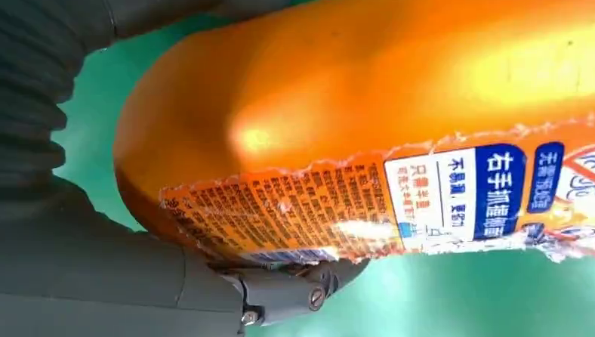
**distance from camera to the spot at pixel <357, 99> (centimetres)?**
I'd estimate 7.6 cm.

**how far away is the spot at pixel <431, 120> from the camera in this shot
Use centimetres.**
I'd estimate 7.4 cm.

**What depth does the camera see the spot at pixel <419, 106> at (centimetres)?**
It's 7.3 cm away.

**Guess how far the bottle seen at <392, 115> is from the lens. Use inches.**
Maybe 3.0 in.

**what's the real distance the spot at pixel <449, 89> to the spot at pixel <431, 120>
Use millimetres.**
Close to 7 mm.

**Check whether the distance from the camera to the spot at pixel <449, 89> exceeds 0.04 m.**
Yes

